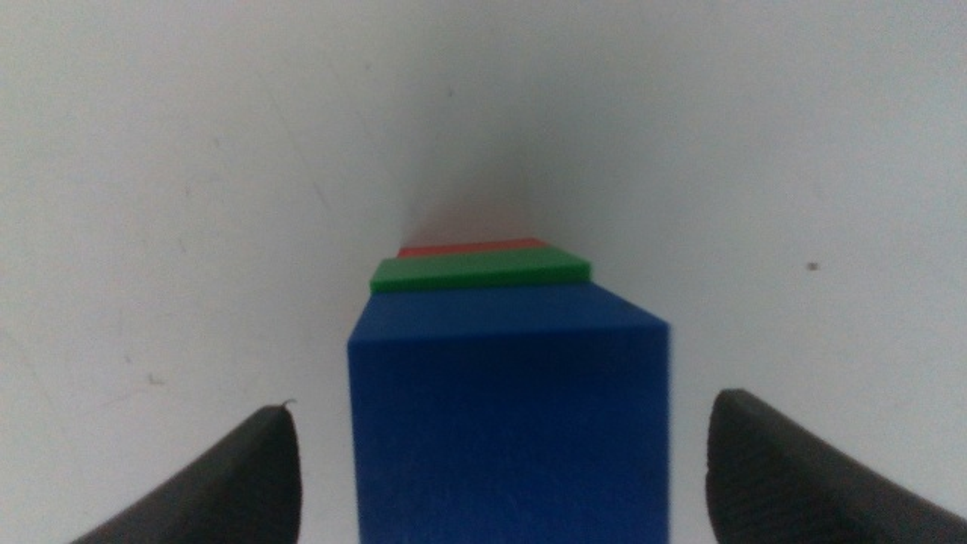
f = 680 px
Is the fingertip distance to the blue cube near [508, 377] shorter than 2in?
Yes.
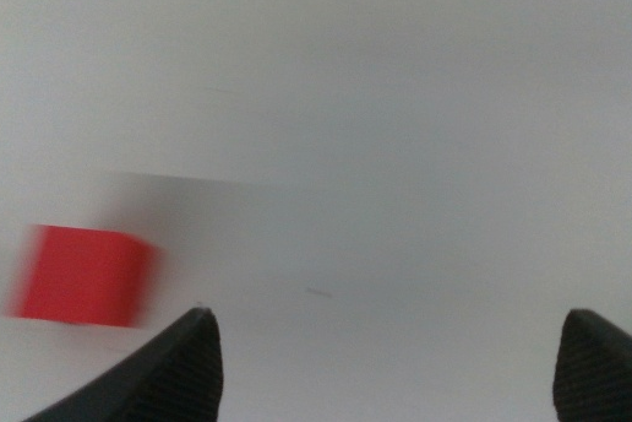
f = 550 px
Is the fingertip distance to the red cube near [82, 285] shorter than 20in?
Yes.
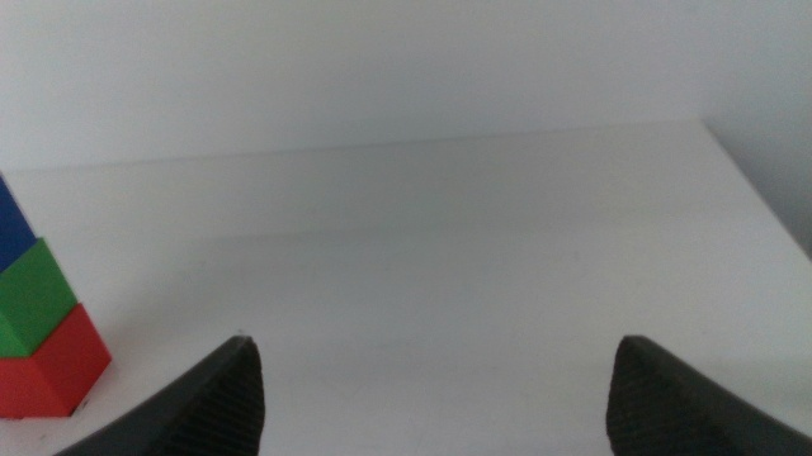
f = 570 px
Is the fingertip distance to the blue cube near [18, 240] shorter than 5.6in?
No.
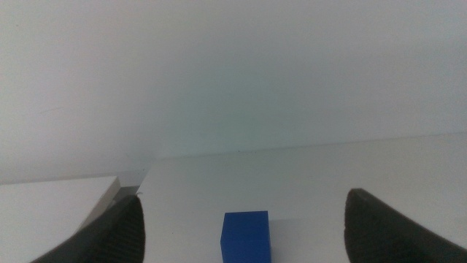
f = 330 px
Is the fingertip distance to the blue cube near [245, 240] shorter than 22in?
Yes.
